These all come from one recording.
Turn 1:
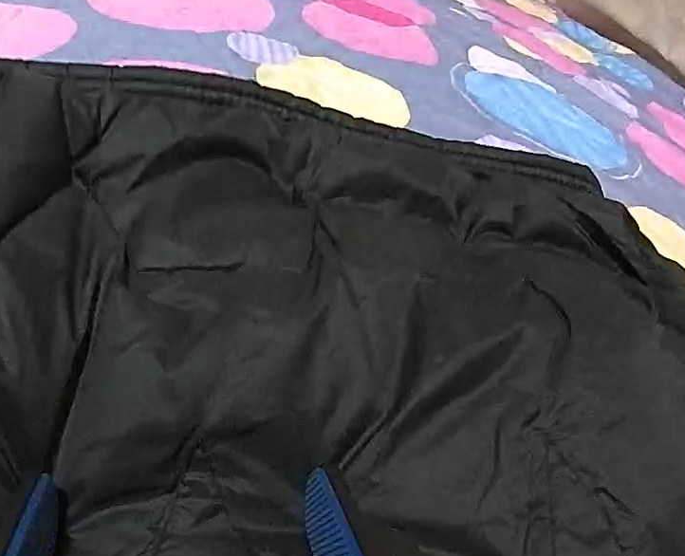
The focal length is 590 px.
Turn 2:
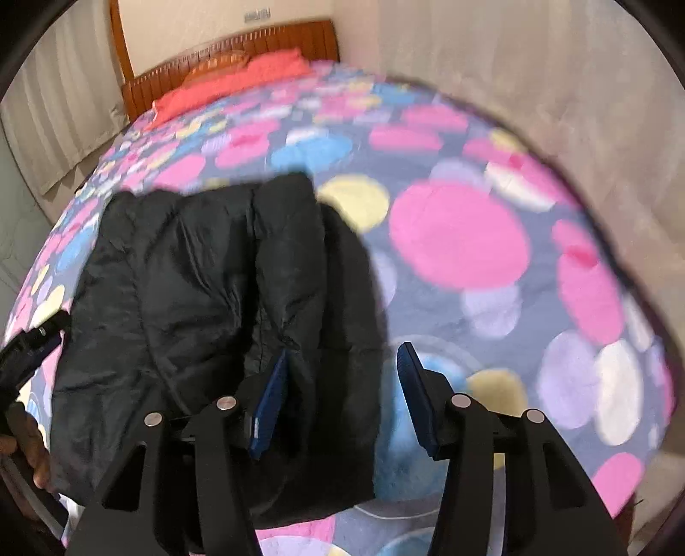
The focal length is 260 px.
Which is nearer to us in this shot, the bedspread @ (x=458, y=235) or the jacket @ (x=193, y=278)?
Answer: Of the jacket @ (x=193, y=278) and the bedspread @ (x=458, y=235), the one nearer the lens is the jacket.
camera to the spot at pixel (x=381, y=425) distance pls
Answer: Relative to the camera, the spot at pixel (x=381, y=425) sits at a depth of 17.0cm.
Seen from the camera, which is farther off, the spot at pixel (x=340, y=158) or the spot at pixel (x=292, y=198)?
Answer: As for the spot at pixel (x=340, y=158) and the spot at pixel (x=292, y=198), the farther away is the spot at pixel (x=340, y=158).
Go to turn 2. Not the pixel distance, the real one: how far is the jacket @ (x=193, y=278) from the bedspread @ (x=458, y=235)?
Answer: The distance separating the jacket @ (x=193, y=278) and the bedspread @ (x=458, y=235) is roughly 25.3cm.
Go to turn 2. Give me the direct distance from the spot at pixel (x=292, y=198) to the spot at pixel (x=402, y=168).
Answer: The actual distance between the spot at pixel (x=292, y=198) and the spot at pixel (x=402, y=168) is close to 22.8cm.
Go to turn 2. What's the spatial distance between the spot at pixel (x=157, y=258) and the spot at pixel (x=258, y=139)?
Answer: The actual distance between the spot at pixel (x=157, y=258) and the spot at pixel (x=258, y=139) is close to 42.7cm.
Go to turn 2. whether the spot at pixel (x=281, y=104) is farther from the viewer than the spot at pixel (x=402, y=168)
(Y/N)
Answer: Y
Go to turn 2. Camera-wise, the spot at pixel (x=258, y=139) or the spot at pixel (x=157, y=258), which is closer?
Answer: Depth-wise, of the spot at pixel (x=258, y=139) and the spot at pixel (x=157, y=258), the nearer is the spot at pixel (x=157, y=258).
